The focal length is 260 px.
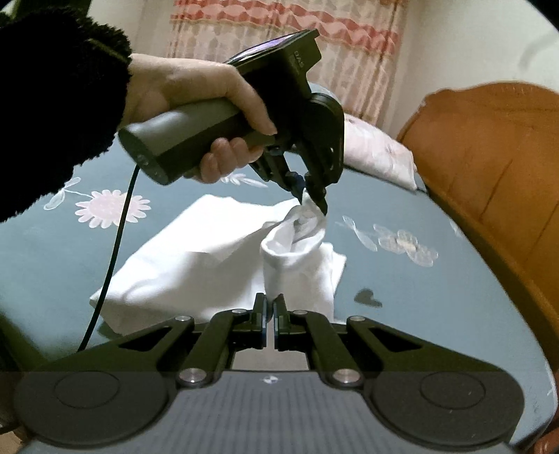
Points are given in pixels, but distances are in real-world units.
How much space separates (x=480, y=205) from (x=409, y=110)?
1642 mm

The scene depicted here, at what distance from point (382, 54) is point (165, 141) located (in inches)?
100.52

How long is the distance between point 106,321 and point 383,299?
0.349m

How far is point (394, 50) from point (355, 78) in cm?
49.8

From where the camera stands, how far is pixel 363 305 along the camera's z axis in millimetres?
326

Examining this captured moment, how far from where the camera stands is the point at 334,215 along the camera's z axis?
0.554m

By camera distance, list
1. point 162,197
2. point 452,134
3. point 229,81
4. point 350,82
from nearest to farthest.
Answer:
point 229,81
point 162,197
point 452,134
point 350,82

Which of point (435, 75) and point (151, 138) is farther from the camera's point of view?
point (435, 75)

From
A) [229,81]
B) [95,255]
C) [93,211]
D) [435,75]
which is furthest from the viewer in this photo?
[435,75]

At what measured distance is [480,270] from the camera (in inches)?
19.85

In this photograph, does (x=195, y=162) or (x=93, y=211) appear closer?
(x=195, y=162)

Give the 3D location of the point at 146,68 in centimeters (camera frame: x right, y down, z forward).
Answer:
(-8.3, -11.3, 12.9)

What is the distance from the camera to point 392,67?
181.7 centimetres

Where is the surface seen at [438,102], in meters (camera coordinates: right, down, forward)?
(0.949, -0.791, 1.109)

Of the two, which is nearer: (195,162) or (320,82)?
(195,162)

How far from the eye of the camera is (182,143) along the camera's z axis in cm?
15.3

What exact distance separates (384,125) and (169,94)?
2.588m

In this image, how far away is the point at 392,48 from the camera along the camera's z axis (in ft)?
5.587

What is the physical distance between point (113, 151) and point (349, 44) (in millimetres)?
2286

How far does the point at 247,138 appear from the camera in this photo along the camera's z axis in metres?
0.197

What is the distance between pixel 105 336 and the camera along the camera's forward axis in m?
0.199

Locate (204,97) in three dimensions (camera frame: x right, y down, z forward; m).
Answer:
(-0.048, -0.101, 0.159)

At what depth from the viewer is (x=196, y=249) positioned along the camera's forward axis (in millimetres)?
332
